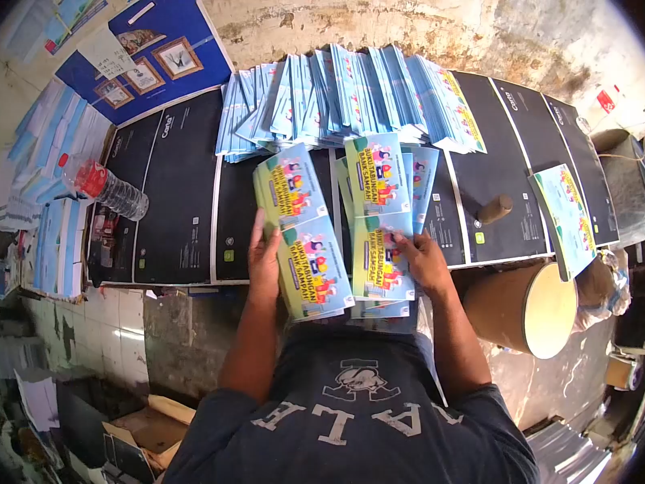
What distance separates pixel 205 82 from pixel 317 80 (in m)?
0.384

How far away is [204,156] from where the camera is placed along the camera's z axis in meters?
0.591

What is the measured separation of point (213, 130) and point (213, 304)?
1029 millimetres

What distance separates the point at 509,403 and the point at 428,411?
149.3 centimetres

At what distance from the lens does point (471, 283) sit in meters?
1.103

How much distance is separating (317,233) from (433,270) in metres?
0.197

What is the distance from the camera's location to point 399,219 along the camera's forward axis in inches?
16.57

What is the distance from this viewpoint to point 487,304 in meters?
0.917

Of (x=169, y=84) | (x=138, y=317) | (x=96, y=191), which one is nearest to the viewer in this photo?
(x=96, y=191)

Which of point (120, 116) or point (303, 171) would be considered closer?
point (303, 171)

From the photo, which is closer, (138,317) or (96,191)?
(96,191)

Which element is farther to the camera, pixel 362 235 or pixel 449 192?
pixel 449 192

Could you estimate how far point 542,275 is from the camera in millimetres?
638

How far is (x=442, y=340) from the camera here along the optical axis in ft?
1.154

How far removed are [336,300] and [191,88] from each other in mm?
802

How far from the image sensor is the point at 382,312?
417 millimetres

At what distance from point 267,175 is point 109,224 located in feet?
1.843

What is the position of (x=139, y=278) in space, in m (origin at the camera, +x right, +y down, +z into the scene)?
(-0.501, 0.099, 0.542)

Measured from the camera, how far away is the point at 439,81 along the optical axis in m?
0.524

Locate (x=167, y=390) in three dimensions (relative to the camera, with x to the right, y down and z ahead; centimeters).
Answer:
(-102.0, 99.1, 119.4)

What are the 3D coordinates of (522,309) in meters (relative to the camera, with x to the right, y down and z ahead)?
(0.714, 0.237, 0.646)

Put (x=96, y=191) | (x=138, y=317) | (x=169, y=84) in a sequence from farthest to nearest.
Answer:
(x=138, y=317)
(x=169, y=84)
(x=96, y=191)

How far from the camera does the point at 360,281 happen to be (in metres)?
0.406
